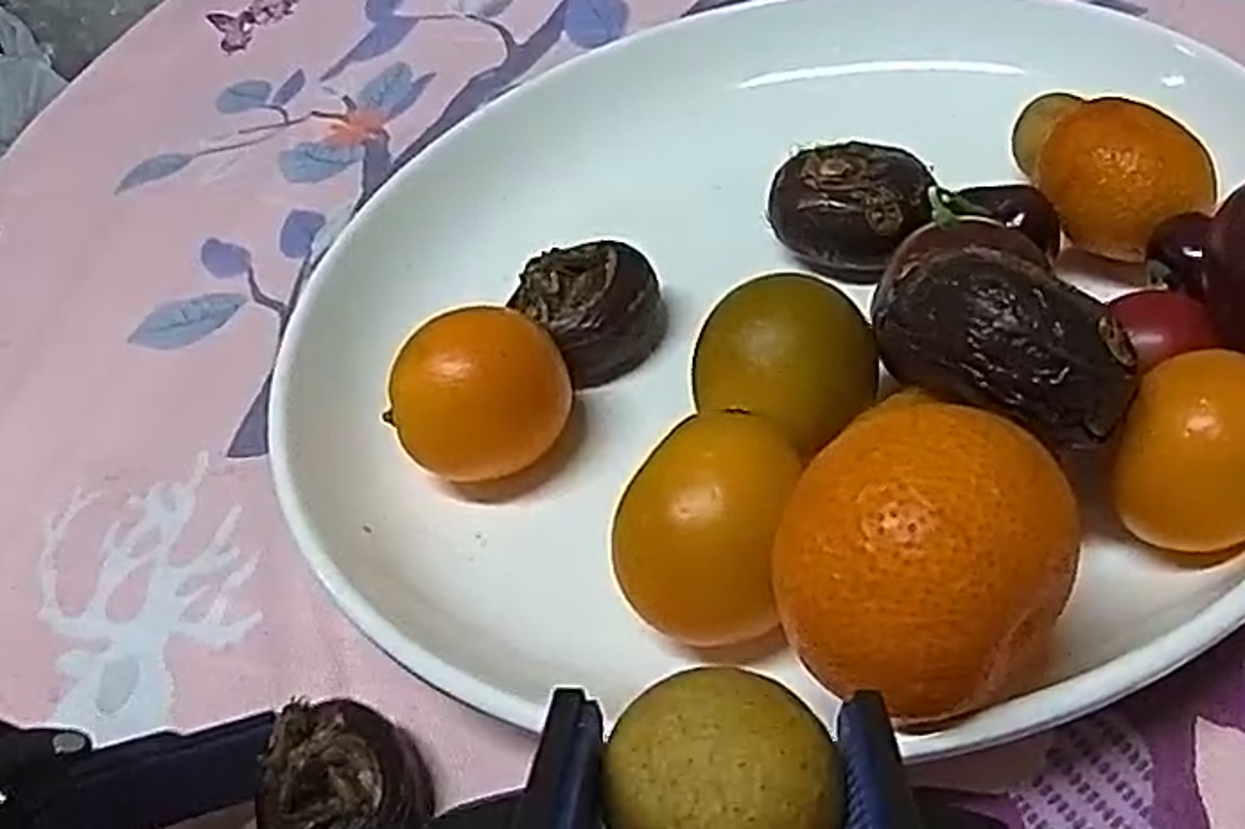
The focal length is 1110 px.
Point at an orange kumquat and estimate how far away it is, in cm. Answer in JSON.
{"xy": [478, 392], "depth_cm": 22.4}
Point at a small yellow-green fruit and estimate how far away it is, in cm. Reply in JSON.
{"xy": [720, 777], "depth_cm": 10.8}
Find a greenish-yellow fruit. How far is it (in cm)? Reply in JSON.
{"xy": [783, 359], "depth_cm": 20.8}
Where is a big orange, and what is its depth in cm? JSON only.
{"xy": [926, 557], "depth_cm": 13.9}
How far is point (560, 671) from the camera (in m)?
0.203
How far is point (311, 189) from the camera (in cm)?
38.6
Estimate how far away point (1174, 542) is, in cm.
17.6
